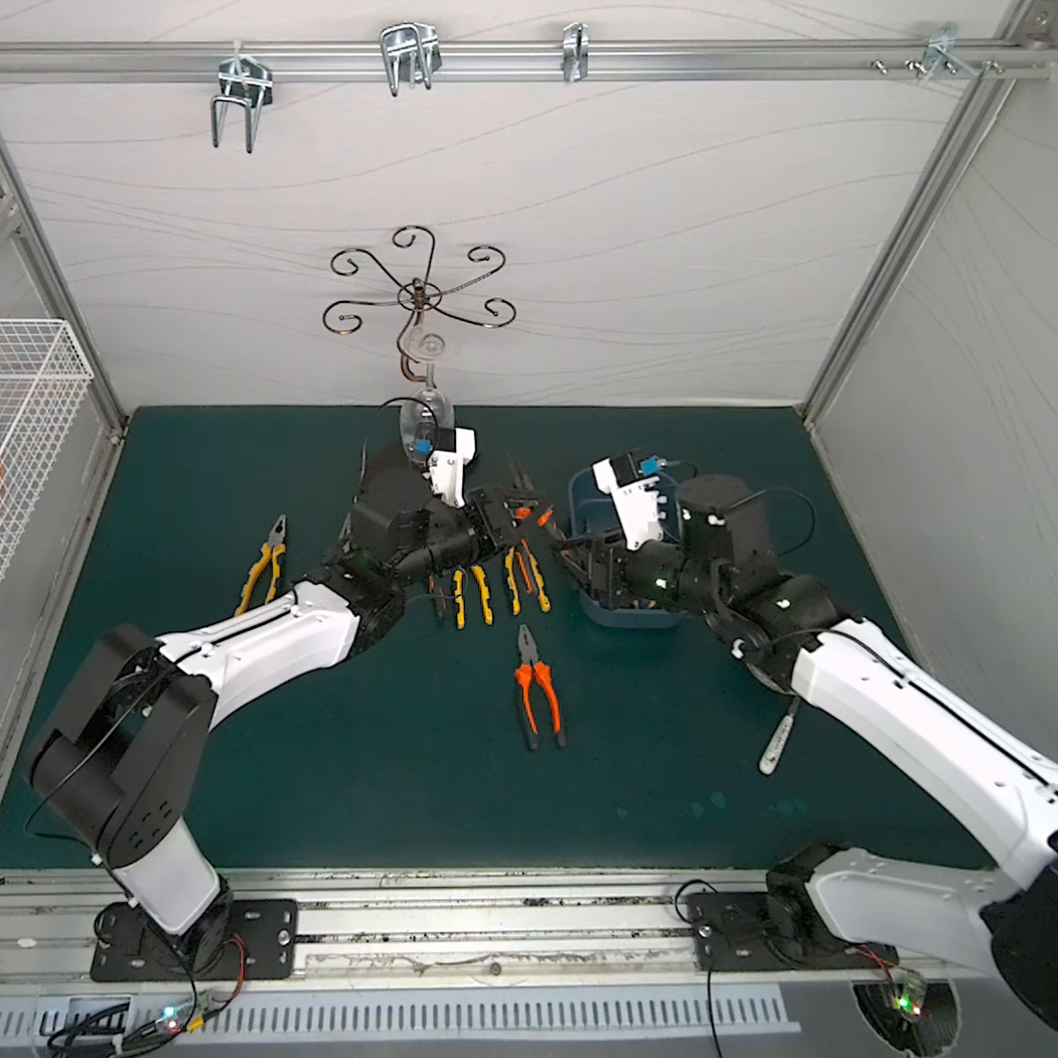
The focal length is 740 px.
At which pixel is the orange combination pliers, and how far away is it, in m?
(530, 667), 0.931 m
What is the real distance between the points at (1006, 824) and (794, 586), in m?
0.218
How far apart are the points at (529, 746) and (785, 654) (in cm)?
40.1
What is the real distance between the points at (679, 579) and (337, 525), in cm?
55.0
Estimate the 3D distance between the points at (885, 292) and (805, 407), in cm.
24.8
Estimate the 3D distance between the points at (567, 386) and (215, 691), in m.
0.903
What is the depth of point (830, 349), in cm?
118.5
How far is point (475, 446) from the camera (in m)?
0.781
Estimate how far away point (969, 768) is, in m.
0.452
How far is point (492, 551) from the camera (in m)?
0.716
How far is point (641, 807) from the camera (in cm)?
83.8
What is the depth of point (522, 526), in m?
0.765
